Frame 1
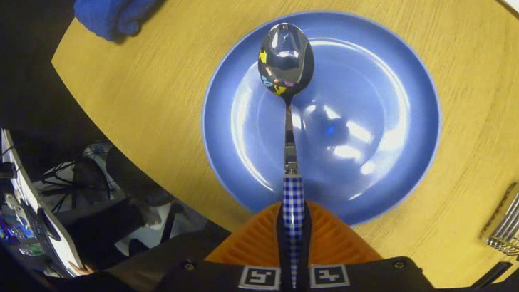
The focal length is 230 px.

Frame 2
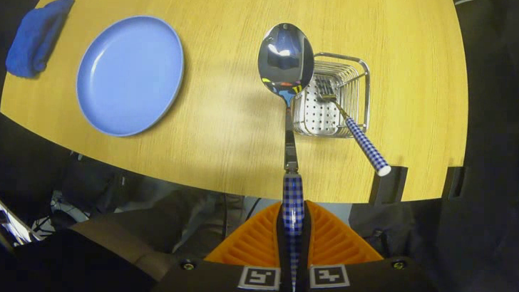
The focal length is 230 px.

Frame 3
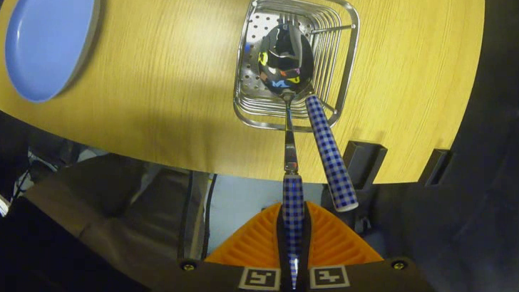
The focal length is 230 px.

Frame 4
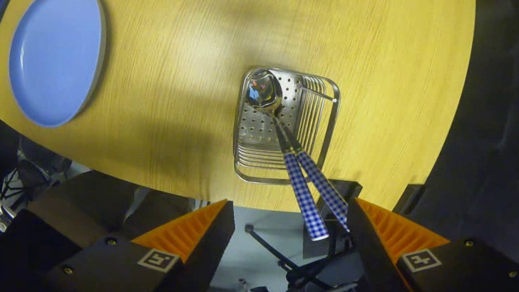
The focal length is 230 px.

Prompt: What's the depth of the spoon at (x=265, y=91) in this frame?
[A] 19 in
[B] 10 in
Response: [B]

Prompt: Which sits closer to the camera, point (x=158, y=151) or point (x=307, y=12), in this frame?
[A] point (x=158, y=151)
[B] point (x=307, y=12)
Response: [B]

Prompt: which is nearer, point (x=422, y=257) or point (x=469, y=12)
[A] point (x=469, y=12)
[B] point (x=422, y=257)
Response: [B]

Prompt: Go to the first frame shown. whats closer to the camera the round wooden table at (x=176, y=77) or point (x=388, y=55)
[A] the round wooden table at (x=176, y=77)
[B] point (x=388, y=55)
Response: [B]

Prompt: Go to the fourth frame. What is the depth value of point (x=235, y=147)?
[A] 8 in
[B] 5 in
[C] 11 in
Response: [C]

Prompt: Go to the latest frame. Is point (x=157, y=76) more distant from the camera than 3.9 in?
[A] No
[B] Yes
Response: [B]

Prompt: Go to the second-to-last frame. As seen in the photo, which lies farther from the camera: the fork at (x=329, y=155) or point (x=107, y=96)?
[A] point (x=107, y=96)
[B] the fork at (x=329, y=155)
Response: [A]

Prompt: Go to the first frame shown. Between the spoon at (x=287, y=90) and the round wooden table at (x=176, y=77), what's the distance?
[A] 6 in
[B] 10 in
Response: [A]

